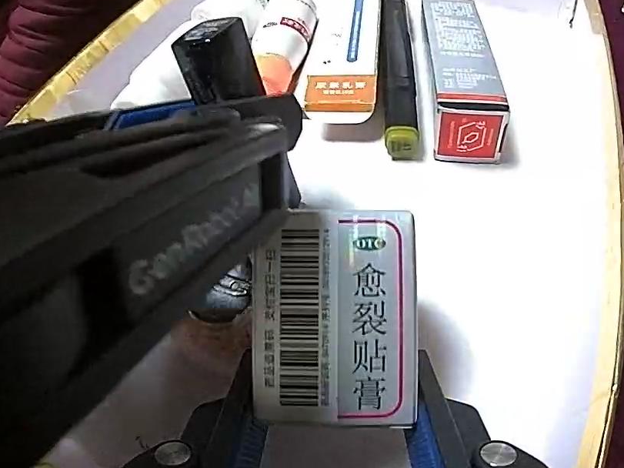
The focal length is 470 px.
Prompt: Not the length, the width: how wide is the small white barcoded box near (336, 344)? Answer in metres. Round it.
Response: about 0.03 metres

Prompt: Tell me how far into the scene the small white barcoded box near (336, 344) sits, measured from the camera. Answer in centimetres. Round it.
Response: about 10 centimetres

